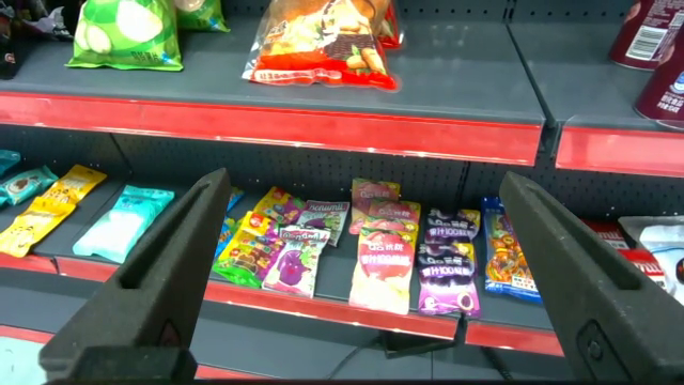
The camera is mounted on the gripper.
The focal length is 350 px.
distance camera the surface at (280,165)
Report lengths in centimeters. 85 centimeters
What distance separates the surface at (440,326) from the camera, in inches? 25 inches
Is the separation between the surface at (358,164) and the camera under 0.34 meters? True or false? false
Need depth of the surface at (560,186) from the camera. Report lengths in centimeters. 74 centimeters
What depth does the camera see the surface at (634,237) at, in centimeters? 68 centimeters
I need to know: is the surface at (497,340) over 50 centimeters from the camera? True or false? true
